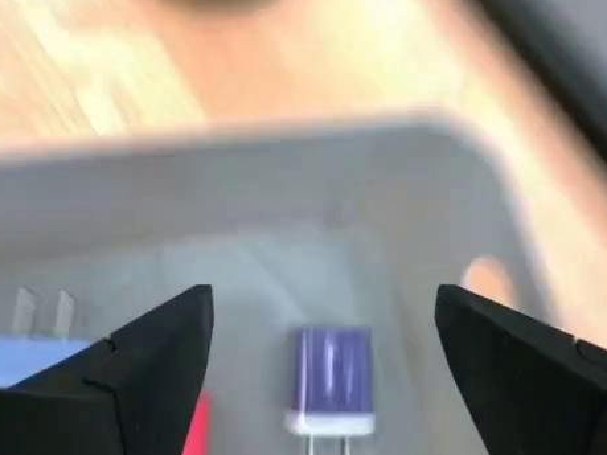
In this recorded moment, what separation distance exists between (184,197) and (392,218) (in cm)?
9.3

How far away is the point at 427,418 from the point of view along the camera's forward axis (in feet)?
0.580

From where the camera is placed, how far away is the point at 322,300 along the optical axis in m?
0.181

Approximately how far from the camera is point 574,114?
0.232 meters

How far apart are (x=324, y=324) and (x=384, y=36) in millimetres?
152

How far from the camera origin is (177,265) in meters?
0.174

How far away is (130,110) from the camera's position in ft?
0.621

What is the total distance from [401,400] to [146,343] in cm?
13.5

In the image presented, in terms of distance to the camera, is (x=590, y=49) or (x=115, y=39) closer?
(x=115, y=39)

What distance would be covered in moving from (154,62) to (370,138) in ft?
0.356

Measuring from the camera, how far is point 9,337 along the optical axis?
15.4 centimetres

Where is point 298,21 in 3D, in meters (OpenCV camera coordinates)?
(-0.003, -0.105, 0.220)

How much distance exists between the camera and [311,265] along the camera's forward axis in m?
0.185

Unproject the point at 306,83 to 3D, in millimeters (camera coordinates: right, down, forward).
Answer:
(1, -70, 210)

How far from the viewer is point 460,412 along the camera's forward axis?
0.593 feet

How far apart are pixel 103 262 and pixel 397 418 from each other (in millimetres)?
134

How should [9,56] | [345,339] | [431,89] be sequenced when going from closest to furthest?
[345,339] < [9,56] < [431,89]

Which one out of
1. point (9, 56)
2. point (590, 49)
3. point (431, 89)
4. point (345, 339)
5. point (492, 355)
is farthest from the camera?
point (590, 49)

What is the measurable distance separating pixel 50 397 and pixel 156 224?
0.139m

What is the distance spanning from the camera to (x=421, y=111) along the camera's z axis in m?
0.219

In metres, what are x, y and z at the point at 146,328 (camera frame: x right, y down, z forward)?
(-0.029, 0.019, 0.077)

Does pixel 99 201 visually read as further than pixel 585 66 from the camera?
No

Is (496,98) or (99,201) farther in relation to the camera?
(496,98)
